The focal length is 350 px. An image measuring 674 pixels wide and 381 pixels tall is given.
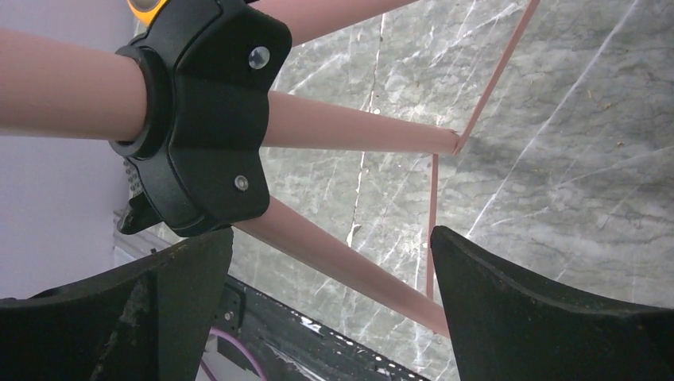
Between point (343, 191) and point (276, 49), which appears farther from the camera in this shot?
point (343, 191)

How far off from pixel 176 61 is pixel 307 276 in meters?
0.370

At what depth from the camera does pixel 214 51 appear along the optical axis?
8.1 centimetres

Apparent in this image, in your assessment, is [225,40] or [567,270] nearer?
[225,40]

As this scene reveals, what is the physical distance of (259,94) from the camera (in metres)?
0.094

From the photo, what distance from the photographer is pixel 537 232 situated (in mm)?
280

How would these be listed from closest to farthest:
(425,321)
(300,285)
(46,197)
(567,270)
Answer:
1. (425,321)
2. (567,270)
3. (300,285)
4. (46,197)

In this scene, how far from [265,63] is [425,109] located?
0.258 meters

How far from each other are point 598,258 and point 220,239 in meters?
0.273

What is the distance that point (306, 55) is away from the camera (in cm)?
39.8

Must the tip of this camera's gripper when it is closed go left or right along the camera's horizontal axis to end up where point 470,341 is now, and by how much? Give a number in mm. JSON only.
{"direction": "right", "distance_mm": 44}

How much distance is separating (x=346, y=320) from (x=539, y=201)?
0.785 feet

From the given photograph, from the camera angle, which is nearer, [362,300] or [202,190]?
[202,190]

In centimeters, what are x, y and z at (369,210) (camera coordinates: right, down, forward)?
(2.8, 2.3, 36.6)

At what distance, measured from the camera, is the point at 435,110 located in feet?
1.049

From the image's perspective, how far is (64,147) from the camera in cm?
59.5

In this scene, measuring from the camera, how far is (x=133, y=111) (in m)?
0.076

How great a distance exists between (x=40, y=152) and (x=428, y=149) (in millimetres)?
655

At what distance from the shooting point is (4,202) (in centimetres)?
54.8

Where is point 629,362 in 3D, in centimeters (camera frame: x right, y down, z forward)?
(4.2, 2.6, 5.0)

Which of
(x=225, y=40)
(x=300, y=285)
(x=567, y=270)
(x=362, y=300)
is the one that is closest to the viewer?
(x=225, y=40)

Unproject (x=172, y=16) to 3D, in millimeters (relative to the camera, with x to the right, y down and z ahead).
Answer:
(-40, -41, 81)

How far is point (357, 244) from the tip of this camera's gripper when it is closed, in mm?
233

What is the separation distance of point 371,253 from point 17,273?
0.631 metres

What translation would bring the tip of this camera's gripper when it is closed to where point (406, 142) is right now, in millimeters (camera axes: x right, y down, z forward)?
(44, -47, 59)

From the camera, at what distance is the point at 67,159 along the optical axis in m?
0.603

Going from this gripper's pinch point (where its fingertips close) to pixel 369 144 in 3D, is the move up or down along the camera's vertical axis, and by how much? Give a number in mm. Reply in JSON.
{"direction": "up", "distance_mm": 41}
